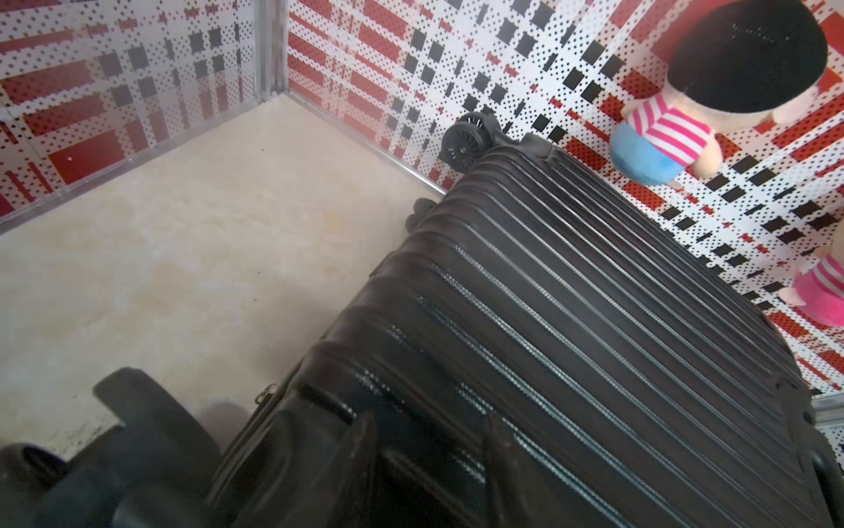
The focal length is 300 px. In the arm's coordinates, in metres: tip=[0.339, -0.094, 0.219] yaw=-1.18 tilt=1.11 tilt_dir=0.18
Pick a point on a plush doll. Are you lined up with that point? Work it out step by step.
Plush doll: pixel (748, 63)
Where the gripper would land if lowered straight down: (412, 431)
Offset right in the image ≈ 0.275 m
Offset up in the image ≈ 0.272 m
Image right, in the arm's axes = (cos(yaw), sin(yaw)) = (cos(-1.18), sin(-1.18)) = (0.381, -0.925)
Image up, in the arm's axes = (-sin(yaw), cos(yaw)) = (0.925, 0.381)
Move = offset right × image right + offset up × image up = 0.275 × (0.381, -0.925) + 0.272 × (0.925, 0.381) = (0.356, -0.151) m
Goal = tip + move = (0.339, -0.094) + (0.356, -0.151) = (0.695, -0.245) m
Length of the move = √(0.356² + (-0.151)²) = 0.387 m
Lined up (within 0.02 m)? 0.387 ≥ 0.02, so no
